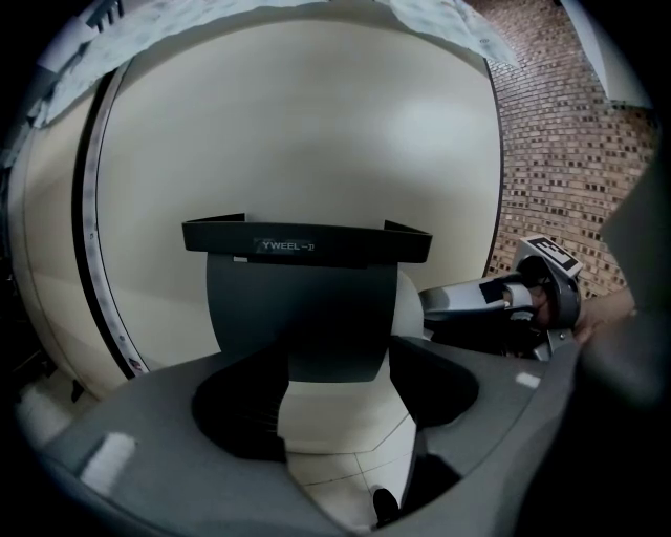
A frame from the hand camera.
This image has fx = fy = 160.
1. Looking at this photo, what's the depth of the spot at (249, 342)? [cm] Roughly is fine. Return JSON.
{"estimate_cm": 11}
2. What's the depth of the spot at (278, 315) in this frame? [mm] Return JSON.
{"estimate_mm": 92}
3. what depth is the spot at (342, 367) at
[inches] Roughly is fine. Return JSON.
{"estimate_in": 4}
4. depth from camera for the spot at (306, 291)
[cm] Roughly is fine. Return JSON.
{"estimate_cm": 9}
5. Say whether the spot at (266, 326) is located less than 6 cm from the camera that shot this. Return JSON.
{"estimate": false}
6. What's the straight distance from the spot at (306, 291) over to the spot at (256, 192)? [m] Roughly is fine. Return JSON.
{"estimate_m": 0.15}
